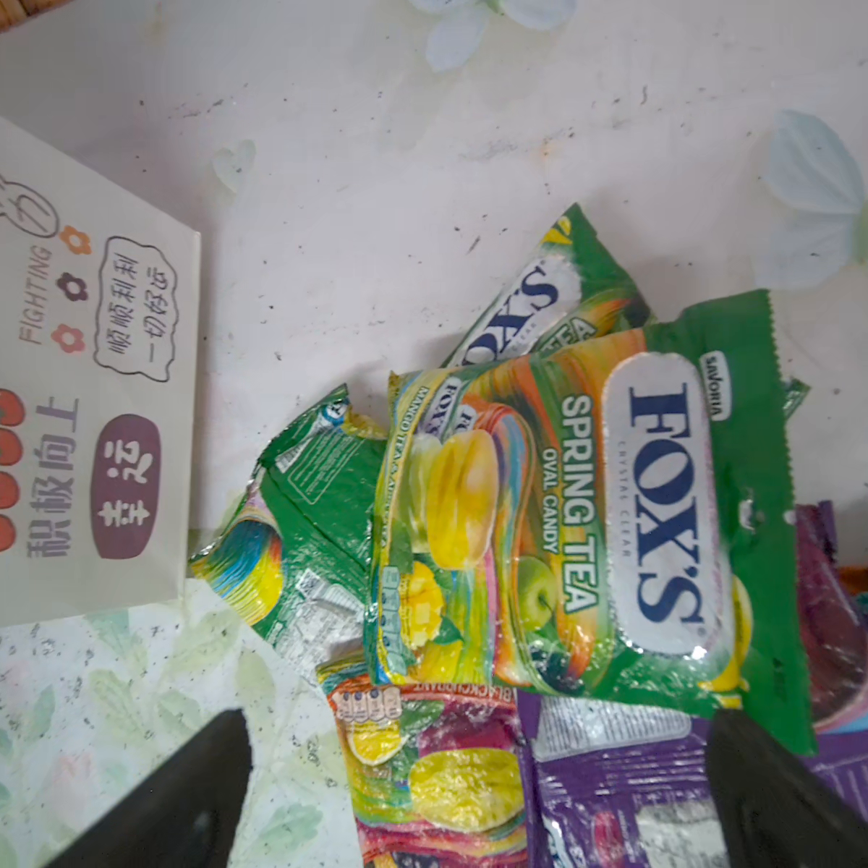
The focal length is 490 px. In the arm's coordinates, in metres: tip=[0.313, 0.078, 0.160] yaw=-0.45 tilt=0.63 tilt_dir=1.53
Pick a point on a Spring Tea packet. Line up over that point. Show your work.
Spring Tea packet: pixel (436, 754)
Spot straight below the gripper: (542, 635)
Gap right in the image ≈ -0.050 m
Gap up in the image ≈ -0.055 m
Image right, in the arm's axes = (cos(yaw), sin(yaw)) = (cos(-0.45), sin(-0.45)) = (0.900, -0.435)
Image up, in the arm's axes = (-sin(yaw), cos(yaw)) = (0.435, 0.900)
Move = gap right * image right + gap up * image up = -0.050 * (0.900, -0.435) + (-0.055) * (0.435, 0.900) = (-0.069, -0.028) m
Goal = tip + move = (0.313, 0.078) + (-0.069, -0.028) = (0.244, 0.050) m
Distance to move = sqrt((-0.069)^2 + (-0.028)^2) = 0.074 m
Lined up already (within 0.02 m)? 0.074 >= 0.02, so no
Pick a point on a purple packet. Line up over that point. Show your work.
Purple packet: pixel (619, 757)
Spot straight below the gripper: (542, 635)
Gap right in the image ≈ 0.024 m
Gap up in the image ≈ -0.043 m
Image right, in the arm's axes = (cos(yaw), sin(yaw)) = (cos(-0.45), sin(-0.45)) = (0.900, -0.435)
Image up, in the arm's axes = (-sin(yaw), cos(yaw)) = (0.435, 0.900)
Move = gap right * image right + gap up * image up = 0.024 * (0.900, -0.435) + (-0.043) * (0.435, 0.900) = (0.003, -0.049) m
Goal = tip + move = (0.313, 0.078) + (0.003, -0.049) = (0.316, 0.029) m
Distance to move = sqrt(0.003^2 + (-0.049)^2) = 0.049 m
Lined up already (within 0.02 m)? 0.049 >= 0.02, so no
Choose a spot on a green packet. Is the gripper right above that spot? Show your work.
Green packet: pixel (586, 537)
Spot straight below the gripper: (542, 635)
Gap right in the image ≈ 0.015 m
Gap up in the image ≈ 0.032 m
Image right, in the arm's axes = (cos(yaw), sin(yaw)) = (cos(-0.45), sin(-0.45)) = (0.900, -0.435)
Image up, in the arm's axes = (-sin(yaw), cos(yaw)) = (0.435, 0.900)
Move = gap right * image right + gap up * image up = 0.015 * (0.900, -0.435) + 0.032 * (0.435, 0.900) = (0.027, 0.022) m
Goal = tip + move = (0.313, 0.078) + (0.027, 0.022) = (0.340, 0.100) m
Distance to move = sqrt(0.027^2 + 0.022^2) = 0.035 m
Lined up (within 0.02 m)? 0.035 >= 0.02, so no
